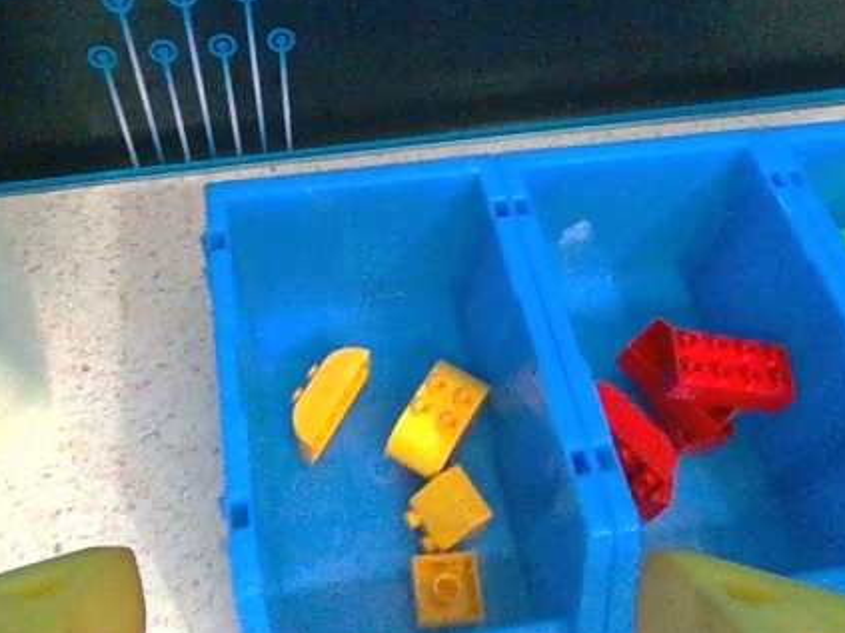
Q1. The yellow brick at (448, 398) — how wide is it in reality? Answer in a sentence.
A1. Measured across, the yellow brick at (448, 398) comes to 3.1cm.

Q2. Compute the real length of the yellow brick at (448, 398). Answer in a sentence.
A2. The estimated length of the yellow brick at (448, 398) is 5.9cm.

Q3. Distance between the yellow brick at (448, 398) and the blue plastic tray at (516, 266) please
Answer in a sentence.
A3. The direct distance between the yellow brick at (448, 398) and the blue plastic tray at (516, 266) works out to 8.3cm.

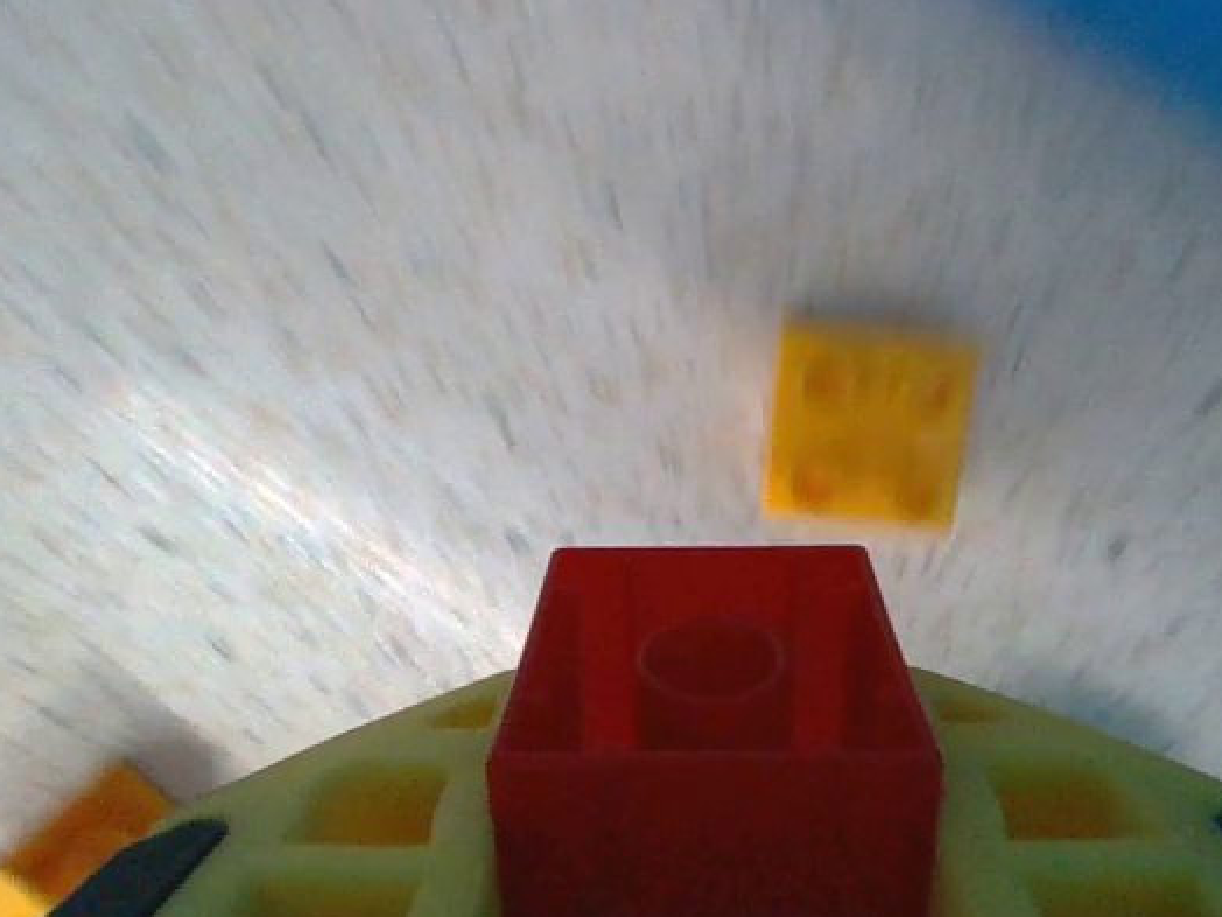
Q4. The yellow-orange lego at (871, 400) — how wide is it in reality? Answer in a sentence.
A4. Measured across, the yellow-orange lego at (871, 400) comes to 3.0cm.

